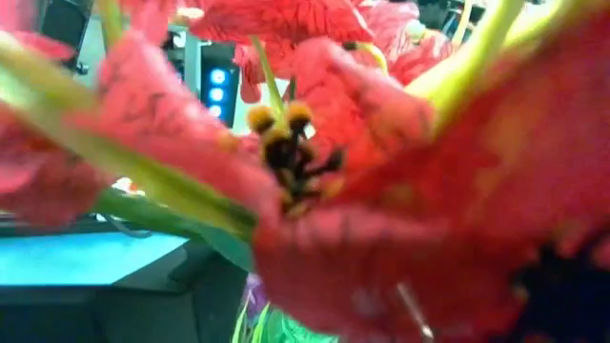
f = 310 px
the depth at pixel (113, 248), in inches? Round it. 14
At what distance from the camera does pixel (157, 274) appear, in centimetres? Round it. 6
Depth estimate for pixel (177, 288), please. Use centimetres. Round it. 5
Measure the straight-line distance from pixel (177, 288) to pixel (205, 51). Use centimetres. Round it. 191
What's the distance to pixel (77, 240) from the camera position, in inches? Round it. 14
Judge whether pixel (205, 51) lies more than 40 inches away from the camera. Yep
